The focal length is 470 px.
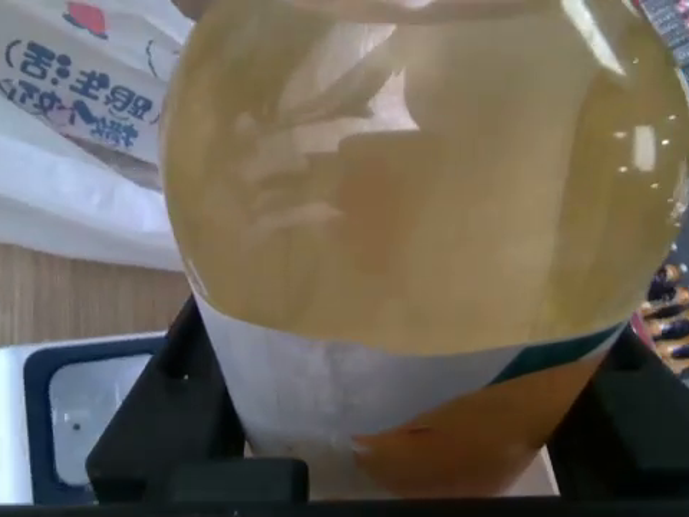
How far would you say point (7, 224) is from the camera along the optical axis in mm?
306

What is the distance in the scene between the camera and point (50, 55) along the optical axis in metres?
0.325

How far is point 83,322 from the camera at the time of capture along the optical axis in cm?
33.7

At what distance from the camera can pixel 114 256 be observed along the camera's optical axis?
1.191ft

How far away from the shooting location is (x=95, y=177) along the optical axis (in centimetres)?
30.2

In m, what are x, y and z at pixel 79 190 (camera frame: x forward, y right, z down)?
(0.302, -0.173, -0.045)

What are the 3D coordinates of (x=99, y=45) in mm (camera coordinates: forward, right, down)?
(346, -184, -161)

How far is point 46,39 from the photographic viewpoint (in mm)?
321

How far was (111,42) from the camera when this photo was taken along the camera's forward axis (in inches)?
13.85

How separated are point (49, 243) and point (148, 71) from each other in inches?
5.97

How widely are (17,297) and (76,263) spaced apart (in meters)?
0.050

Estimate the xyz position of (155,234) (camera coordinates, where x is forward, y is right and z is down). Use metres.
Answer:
(0.354, -0.144, -0.018)

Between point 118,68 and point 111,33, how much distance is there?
0.089 ft

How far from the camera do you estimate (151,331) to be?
37.3 centimetres

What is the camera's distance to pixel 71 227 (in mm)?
323
